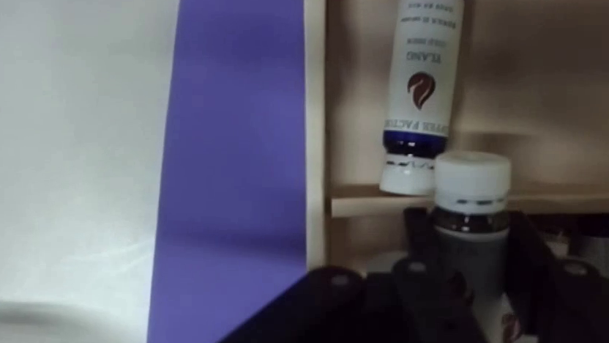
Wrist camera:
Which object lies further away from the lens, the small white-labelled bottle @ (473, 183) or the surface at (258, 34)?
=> The surface at (258, 34) is further.
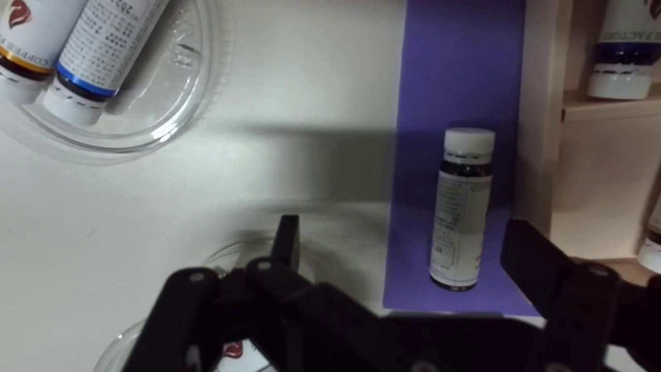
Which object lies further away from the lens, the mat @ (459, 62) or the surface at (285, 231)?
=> The mat @ (459, 62) is further.
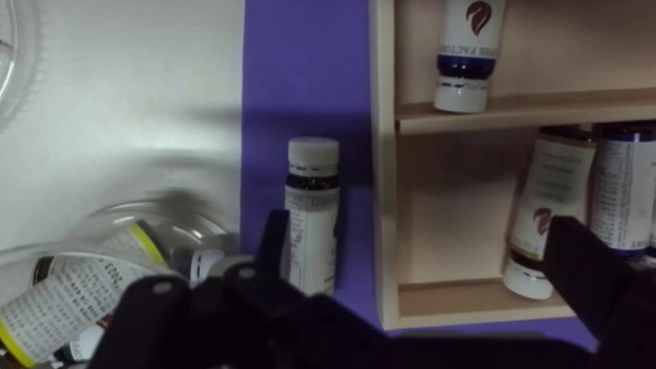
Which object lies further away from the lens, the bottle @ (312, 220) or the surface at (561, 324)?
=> The surface at (561, 324) is further.
